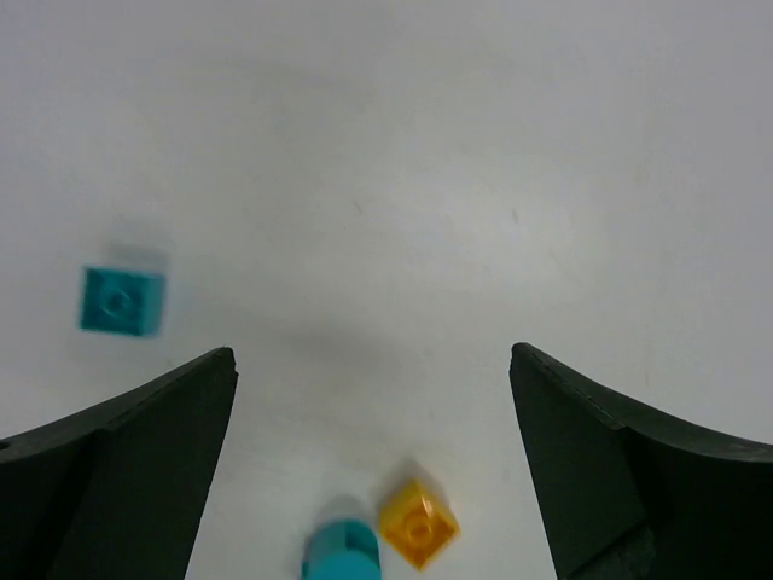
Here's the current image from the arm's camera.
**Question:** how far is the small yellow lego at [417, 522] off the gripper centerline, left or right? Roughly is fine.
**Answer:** 2 cm right

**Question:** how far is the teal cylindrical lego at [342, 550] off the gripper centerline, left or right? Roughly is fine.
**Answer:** 2 cm left

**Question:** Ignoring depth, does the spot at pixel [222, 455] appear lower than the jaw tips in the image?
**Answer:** yes

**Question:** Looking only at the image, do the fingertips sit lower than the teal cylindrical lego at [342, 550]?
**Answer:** no

